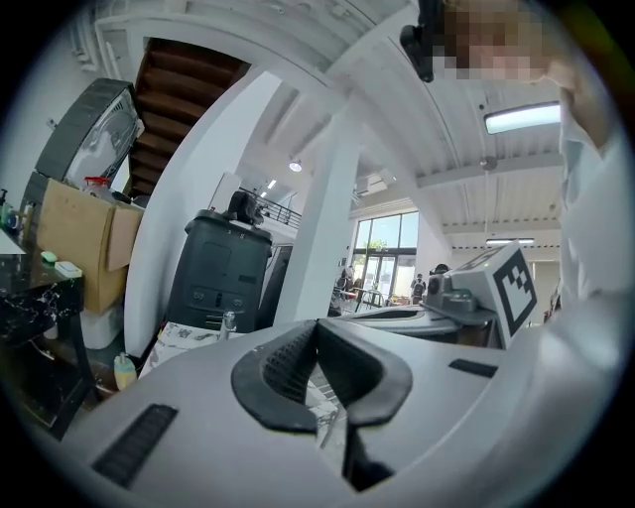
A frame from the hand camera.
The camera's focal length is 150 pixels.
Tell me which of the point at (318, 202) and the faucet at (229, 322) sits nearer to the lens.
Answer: faucet at (229, 322)
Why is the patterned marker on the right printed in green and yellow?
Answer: It's actually black and white.
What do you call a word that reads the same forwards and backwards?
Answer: A palindrome
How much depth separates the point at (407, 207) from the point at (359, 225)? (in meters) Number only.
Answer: 1.87
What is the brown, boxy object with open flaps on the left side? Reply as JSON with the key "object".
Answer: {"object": "cardboard box"}
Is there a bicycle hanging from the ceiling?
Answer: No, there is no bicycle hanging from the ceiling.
